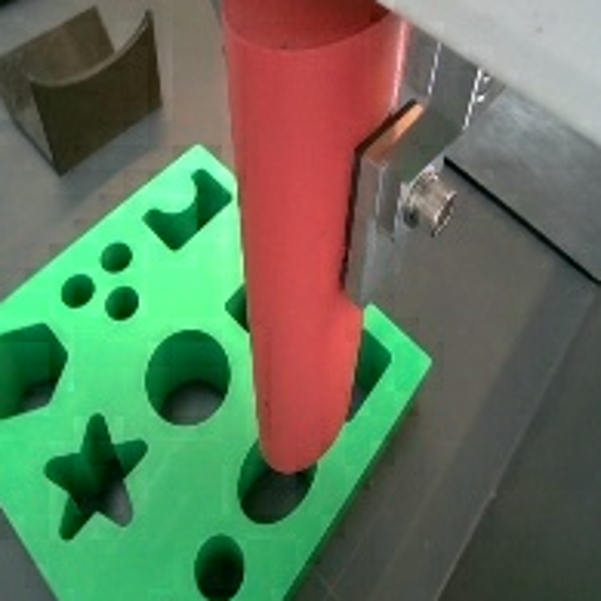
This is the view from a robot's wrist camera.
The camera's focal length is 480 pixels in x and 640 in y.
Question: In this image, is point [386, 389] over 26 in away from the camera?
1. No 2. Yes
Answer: 1

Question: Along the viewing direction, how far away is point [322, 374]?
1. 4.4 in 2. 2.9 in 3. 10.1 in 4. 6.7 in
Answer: 4

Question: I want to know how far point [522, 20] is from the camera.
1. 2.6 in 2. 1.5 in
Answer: 1

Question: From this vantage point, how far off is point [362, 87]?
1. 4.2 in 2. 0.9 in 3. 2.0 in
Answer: 1

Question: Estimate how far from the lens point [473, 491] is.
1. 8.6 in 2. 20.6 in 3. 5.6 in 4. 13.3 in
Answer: 4

